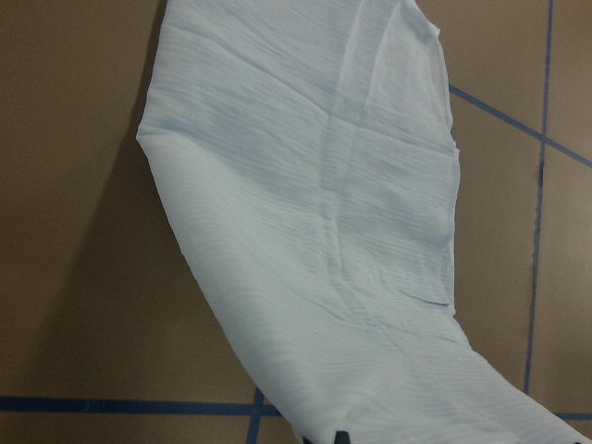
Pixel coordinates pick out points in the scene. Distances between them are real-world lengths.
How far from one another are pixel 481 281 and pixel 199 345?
0.368 metres

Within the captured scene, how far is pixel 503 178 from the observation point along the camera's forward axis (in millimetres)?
588

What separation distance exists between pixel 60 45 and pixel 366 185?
0.974 ft

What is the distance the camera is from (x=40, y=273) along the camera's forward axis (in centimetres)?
30.9

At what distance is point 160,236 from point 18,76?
0.506 feet

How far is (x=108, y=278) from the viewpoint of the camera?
1.087ft

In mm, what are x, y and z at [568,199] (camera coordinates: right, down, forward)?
(420, -39, 663)

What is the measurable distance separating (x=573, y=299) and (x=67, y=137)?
0.698 m

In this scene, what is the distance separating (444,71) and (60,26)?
0.424 metres

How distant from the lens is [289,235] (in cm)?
39.8

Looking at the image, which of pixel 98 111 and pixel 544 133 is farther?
pixel 544 133

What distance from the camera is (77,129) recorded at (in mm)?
329

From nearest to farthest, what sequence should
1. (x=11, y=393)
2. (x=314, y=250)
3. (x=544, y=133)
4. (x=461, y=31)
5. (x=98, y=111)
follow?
(x=11, y=393) → (x=98, y=111) → (x=314, y=250) → (x=461, y=31) → (x=544, y=133)

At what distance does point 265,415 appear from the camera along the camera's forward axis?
0.385 meters

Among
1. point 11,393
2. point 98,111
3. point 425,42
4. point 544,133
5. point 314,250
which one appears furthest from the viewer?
point 544,133

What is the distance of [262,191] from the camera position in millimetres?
392

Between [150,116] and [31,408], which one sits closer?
[31,408]

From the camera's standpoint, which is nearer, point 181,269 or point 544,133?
point 181,269

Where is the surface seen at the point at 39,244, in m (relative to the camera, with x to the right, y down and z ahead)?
(-0.186, 0.014, 0.310)

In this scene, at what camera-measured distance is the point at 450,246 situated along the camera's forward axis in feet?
1.691

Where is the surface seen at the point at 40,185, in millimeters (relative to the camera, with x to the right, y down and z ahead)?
(-187, -29, 314)

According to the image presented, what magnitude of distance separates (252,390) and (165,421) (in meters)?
0.077

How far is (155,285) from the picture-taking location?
0.348 meters
